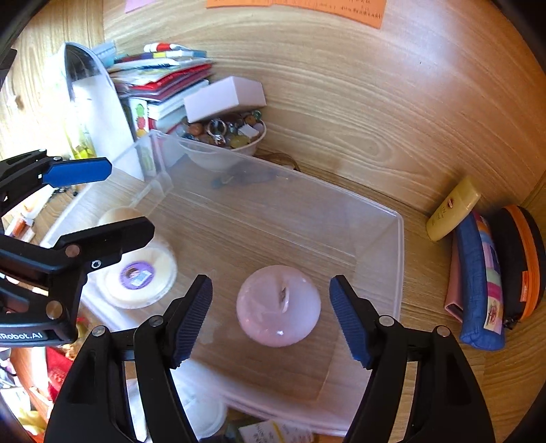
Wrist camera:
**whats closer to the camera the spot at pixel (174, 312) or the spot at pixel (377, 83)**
The spot at pixel (174, 312) is closer.

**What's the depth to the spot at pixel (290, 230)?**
Roughly 21.7 cm from the viewpoint.

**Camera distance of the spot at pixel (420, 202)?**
Approximately 25.5 cm.

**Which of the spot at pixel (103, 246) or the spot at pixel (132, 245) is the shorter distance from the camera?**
The spot at pixel (103, 246), by the look of it.

